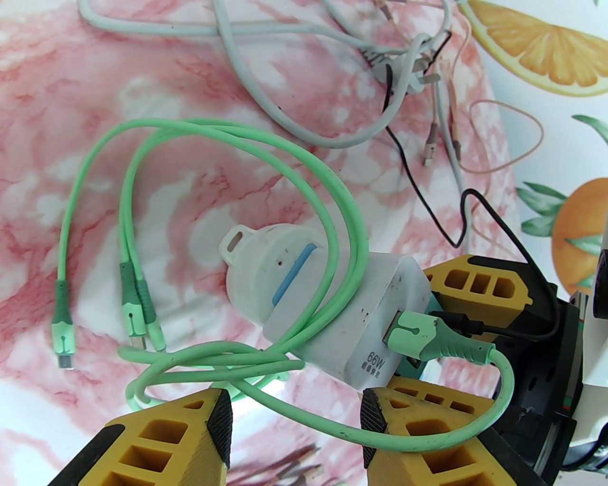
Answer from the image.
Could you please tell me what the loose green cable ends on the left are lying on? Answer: A pink and white marbled surface
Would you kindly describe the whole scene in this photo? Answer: A white charger with a mint-green multi-ended cable plugged into it sits on a pink and white marbled surface, with yellow and black gripper jaws at the bottom edge. Grey, black and pinkish cables lie toward the top and right. Along the right side there is also a white area printed with orange fruit and green leaves, and a black and yellow device.
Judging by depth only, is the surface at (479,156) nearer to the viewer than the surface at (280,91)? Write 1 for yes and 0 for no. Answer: 0
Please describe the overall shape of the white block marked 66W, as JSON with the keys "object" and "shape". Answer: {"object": "white block marked 66W", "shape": "boxy with rounded edges"}
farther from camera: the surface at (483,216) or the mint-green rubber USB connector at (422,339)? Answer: the surface at (483,216)
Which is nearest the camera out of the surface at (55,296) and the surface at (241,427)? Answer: the surface at (55,296)
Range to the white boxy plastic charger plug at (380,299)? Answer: 9.8 centimeters
